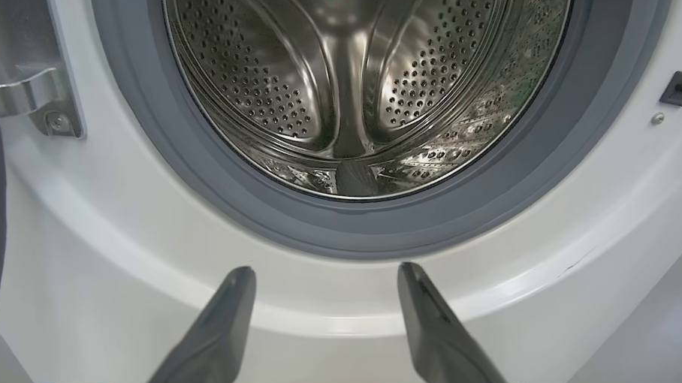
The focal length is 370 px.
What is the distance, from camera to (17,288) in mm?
268

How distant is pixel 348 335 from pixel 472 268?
0.410ft

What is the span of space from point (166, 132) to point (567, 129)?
26.7 centimetres

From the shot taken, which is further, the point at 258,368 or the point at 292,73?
the point at 292,73

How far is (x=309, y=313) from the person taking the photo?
325 mm

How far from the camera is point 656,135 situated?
26.3 centimetres

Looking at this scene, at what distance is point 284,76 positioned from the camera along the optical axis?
1.754ft

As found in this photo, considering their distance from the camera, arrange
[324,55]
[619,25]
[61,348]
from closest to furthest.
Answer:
[619,25], [61,348], [324,55]

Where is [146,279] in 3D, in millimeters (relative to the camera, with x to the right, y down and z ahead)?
(-149, 68, 278)

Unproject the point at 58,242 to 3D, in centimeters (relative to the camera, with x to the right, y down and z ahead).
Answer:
(-19.7, 3.5, 25.0)

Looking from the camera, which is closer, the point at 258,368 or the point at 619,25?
the point at 619,25

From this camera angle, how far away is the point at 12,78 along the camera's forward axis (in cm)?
18.2

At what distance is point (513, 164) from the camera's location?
290mm

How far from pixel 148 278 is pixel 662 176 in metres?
0.397

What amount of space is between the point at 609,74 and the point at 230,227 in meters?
0.277

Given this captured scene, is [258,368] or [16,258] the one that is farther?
[258,368]

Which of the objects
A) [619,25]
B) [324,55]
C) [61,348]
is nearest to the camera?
[619,25]

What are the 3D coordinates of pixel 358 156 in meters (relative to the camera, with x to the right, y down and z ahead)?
(0.029, -0.056, 0.602)

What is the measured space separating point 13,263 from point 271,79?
379 mm

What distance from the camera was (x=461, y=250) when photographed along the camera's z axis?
1.023ft

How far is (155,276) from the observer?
28.1cm

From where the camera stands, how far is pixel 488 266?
0.322 metres

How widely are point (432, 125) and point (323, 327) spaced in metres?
0.385
